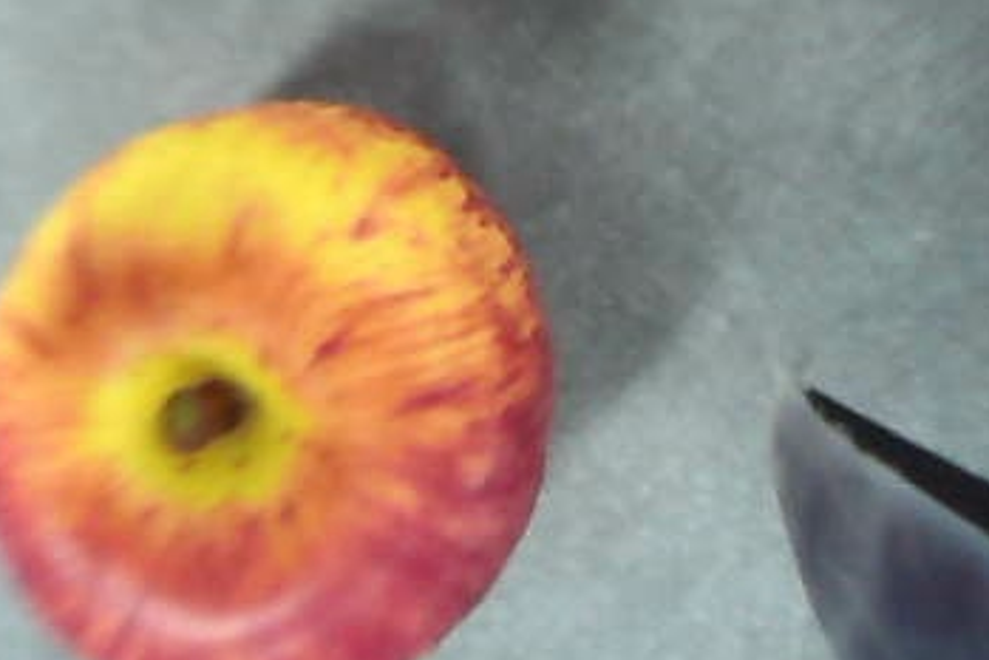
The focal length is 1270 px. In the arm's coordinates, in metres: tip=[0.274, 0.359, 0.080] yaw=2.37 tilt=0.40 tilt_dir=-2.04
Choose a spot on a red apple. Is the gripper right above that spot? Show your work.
Red apple: pixel (259, 403)
Going straight down, the gripper lands at: (351, 408)
Offset right in the picture ≈ -0.011 m
Offset up in the picture ≈ -0.001 m
Picture right, in the arm's axes = (cos(yaw), sin(yaw)) = (cos(2.37), sin(2.37)) = (-0.717, 0.697)
Picture up, in the arm's axes = (-sin(yaw), cos(yaw)) = (-0.697, -0.717)
Move = offset right · picture right + offset up · picture up = -0.011 · (-0.717, 0.697) + (-0.001) · (-0.697, -0.717) = (0.009, -0.007) m
Goal = tip + move = (0.274, 0.359) + (0.009, -0.007) = (0.283, 0.352) m
Distance to move = √(0.009² + (-0.007)²) = 0.011 m
Lined up (within 0.02 m)? 0.011 < 0.02, so yes
